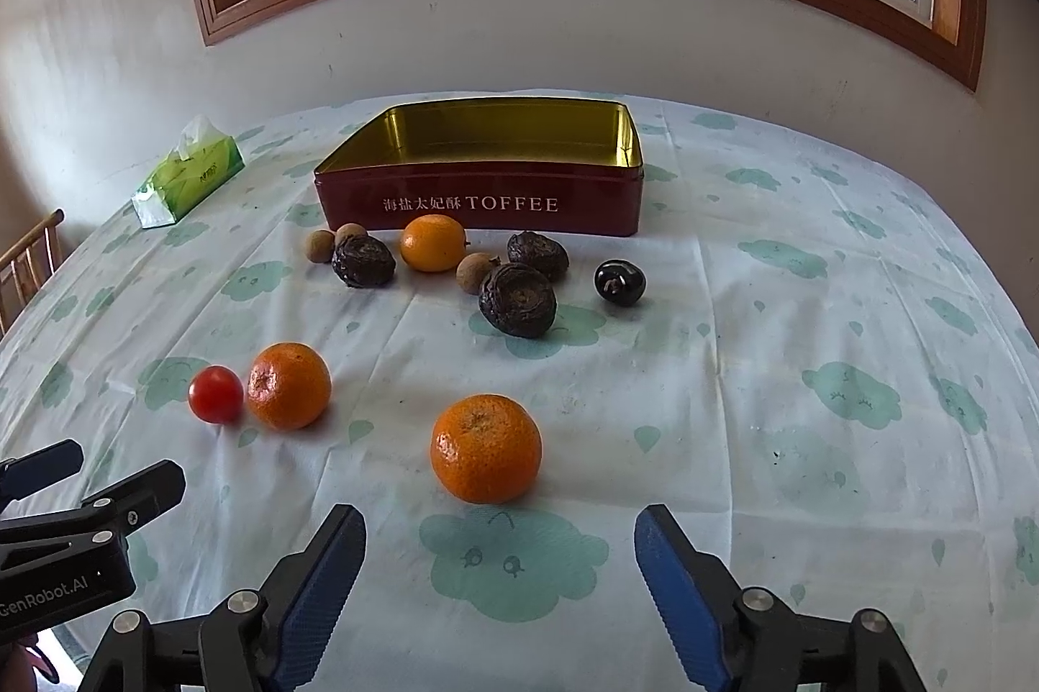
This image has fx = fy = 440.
Ignore everything else; how wide is the little orange? Tell me briefly. -> The true width of the little orange is 4.1 cm.
If I'm looking through this camera, how far away is the little orange? Use a full sentence. -> The little orange lies at roughly 24.3 cm from the camera.
Estimate the distance between the camera and the toffee tin. Use a full sentence. -> The distance between the lens and the toffee tin is 25.6 cm.
